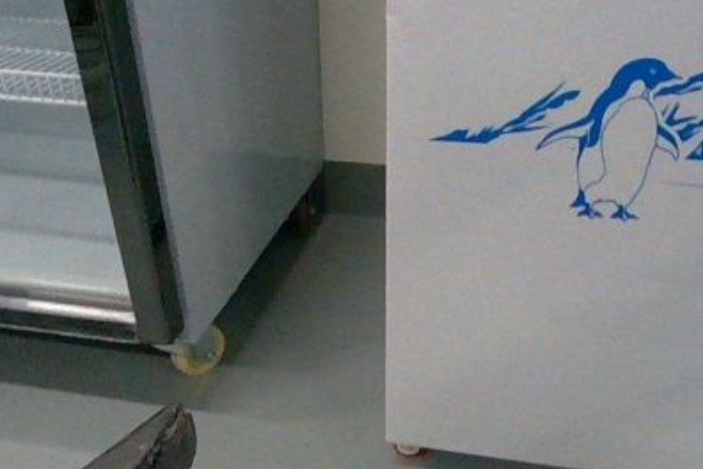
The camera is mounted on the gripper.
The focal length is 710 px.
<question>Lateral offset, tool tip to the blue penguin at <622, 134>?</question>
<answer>5.6 in right</answer>
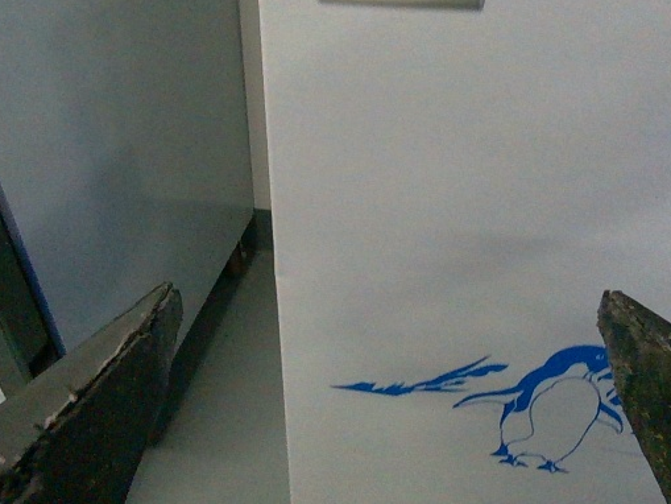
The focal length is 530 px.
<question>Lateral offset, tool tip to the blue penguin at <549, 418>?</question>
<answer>5.1 in right</answer>
